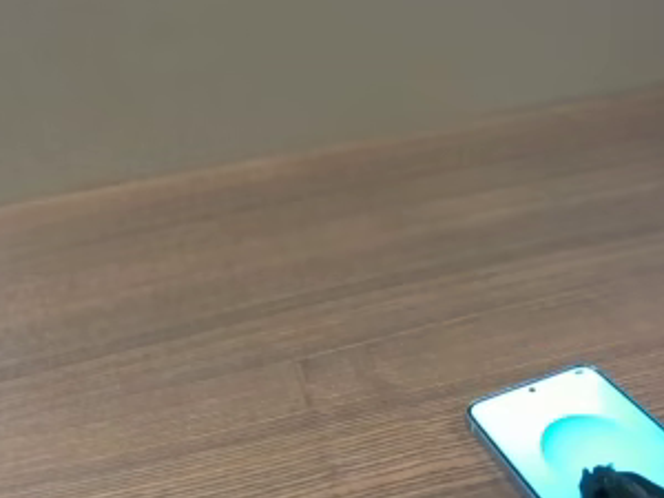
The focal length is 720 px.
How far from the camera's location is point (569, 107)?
2.180 feet

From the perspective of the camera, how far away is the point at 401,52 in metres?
0.61

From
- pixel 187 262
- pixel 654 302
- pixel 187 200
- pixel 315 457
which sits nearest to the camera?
pixel 315 457

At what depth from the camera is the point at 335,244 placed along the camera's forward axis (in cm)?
49.2

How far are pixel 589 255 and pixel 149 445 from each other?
0.29 m

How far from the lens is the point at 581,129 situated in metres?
0.62

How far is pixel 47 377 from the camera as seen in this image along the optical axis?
15.37 inches

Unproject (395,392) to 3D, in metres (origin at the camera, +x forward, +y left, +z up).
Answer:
(0.363, -0.031, -0.072)

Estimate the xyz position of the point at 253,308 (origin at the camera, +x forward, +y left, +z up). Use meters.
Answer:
(0.434, 0.048, -0.036)

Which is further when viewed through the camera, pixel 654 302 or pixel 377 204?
pixel 377 204

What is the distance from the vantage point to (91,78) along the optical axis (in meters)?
0.55

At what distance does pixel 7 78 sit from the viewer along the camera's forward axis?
53.3cm

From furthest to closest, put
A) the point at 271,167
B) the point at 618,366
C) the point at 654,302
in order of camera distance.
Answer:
the point at 271,167 → the point at 654,302 → the point at 618,366

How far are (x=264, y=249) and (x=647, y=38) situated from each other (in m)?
0.41

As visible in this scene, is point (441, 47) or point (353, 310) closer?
point (353, 310)

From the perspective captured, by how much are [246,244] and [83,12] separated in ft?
0.72

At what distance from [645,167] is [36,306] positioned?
1.459 ft

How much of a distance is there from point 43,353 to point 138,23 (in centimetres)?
27.0

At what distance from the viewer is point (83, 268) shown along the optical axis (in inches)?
19.21

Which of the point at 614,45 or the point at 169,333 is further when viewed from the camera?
the point at 614,45

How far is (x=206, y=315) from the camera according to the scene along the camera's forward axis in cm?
43.1

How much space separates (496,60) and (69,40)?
0.36m

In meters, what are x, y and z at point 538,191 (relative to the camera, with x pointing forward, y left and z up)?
(0.534, -0.148, 0.042)
